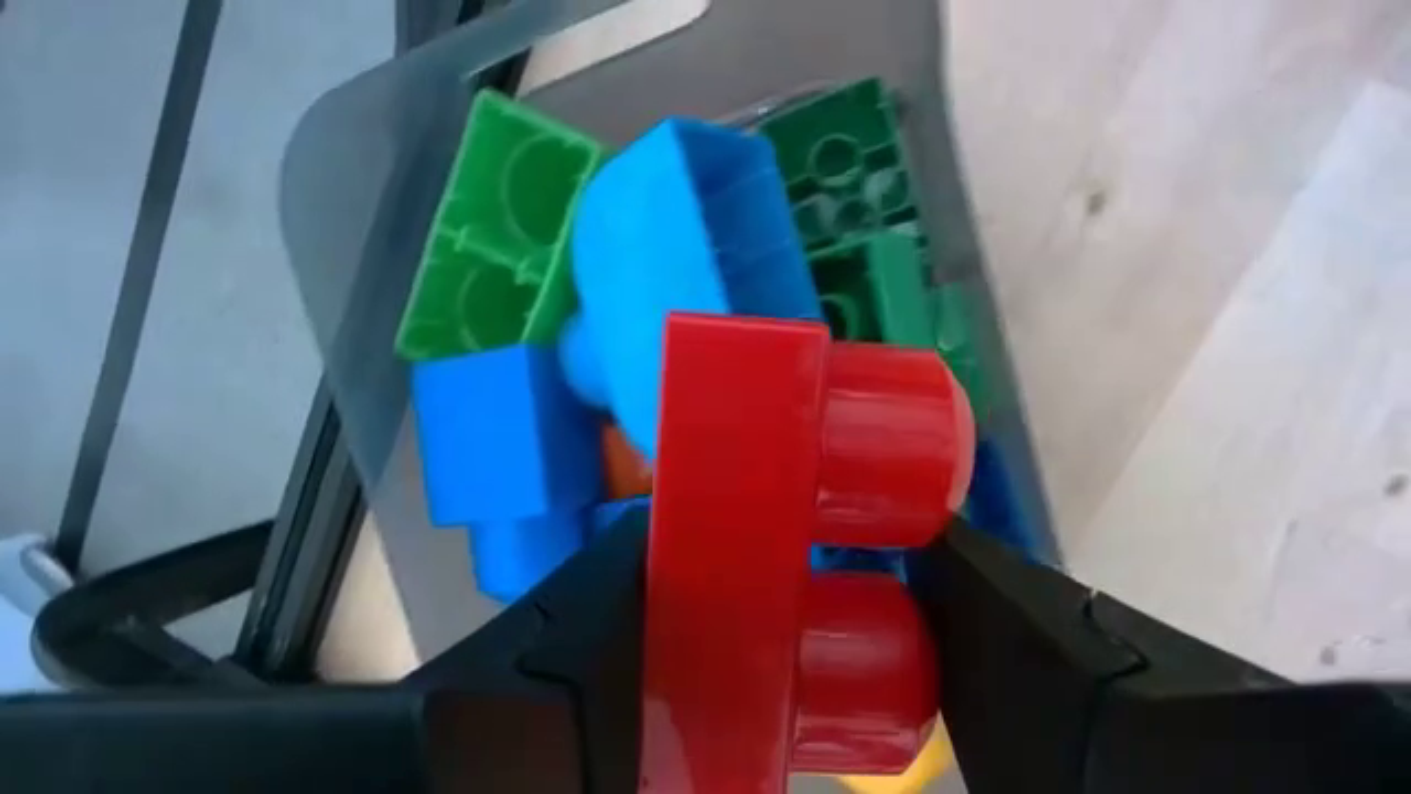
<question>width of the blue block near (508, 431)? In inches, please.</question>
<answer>1.6 inches</answer>
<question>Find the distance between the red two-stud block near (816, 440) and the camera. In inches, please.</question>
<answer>3.1 inches</answer>
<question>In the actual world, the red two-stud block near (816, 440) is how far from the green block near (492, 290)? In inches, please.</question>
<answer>4.3 inches</answer>
